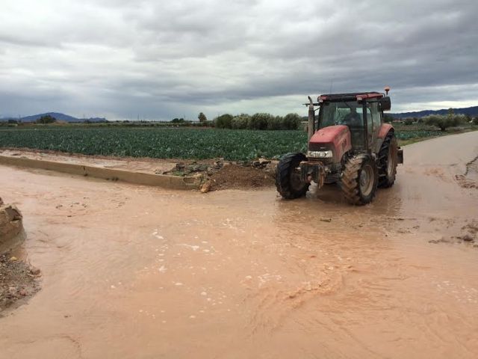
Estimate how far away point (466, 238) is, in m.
6.80
